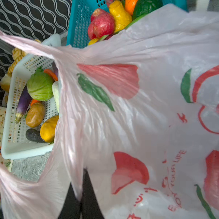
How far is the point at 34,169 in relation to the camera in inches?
15.43

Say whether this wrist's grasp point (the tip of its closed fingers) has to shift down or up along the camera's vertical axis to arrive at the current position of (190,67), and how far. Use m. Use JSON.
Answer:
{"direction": "up", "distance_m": 0.092}

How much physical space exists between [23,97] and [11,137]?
14.0 centimetres

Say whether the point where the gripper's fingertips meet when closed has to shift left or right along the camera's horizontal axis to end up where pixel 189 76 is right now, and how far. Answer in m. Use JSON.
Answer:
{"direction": "right", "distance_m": 0.111}

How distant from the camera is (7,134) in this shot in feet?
1.15

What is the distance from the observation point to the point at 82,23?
1.266ft

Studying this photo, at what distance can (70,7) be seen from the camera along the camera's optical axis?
462 millimetres

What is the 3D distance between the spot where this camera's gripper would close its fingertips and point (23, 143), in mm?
423

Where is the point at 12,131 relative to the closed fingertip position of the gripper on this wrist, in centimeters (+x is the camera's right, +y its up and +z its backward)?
(-31.7, -2.7, -27.7)

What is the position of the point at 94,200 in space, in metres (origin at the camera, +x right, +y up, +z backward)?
(-0.008, -0.045, -0.065)

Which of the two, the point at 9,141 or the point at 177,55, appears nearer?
the point at 177,55

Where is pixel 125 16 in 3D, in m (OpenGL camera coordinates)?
(0.038, 0.233, -0.338)

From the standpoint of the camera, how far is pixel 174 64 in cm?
16.0

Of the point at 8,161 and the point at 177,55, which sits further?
the point at 8,161

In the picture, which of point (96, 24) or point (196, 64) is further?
point (96, 24)

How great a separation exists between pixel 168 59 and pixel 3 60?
32.94 inches

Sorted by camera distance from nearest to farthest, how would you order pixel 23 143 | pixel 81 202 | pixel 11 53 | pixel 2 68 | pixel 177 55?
1. pixel 81 202
2. pixel 177 55
3. pixel 23 143
4. pixel 2 68
5. pixel 11 53

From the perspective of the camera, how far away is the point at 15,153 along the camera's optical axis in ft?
0.98

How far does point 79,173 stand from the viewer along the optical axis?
0.263 feet

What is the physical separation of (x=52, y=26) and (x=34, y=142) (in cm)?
50.3

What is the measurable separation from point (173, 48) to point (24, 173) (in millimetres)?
540

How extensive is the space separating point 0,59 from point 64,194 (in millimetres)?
816

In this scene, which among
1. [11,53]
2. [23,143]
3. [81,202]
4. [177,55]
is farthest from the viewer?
[11,53]

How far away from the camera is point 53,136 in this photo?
1.050 feet

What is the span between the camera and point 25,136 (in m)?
0.40

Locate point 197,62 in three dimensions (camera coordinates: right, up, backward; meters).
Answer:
(0.094, 0.049, -0.162)

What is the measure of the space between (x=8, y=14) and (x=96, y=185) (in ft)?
2.40
